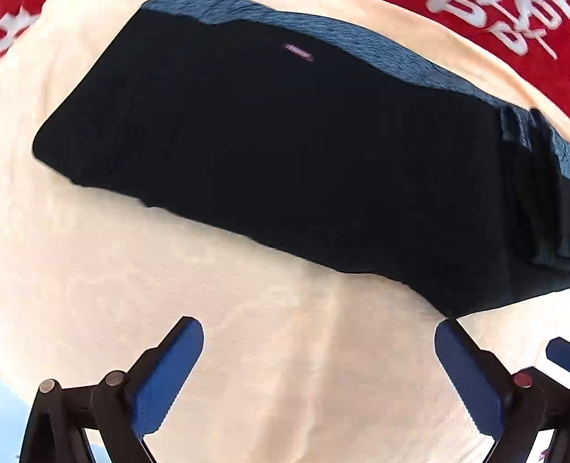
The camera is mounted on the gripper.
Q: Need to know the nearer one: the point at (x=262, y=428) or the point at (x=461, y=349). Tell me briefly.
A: The point at (x=461, y=349), I think.
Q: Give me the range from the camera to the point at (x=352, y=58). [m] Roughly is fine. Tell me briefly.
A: About 0.20 m.
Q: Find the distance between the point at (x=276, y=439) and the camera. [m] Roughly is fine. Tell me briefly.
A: Its depth is about 0.18 m.
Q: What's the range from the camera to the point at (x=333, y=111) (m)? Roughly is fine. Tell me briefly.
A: 0.19 m from the camera.
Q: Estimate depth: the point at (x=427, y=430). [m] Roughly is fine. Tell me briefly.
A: Estimated at 0.18 m.
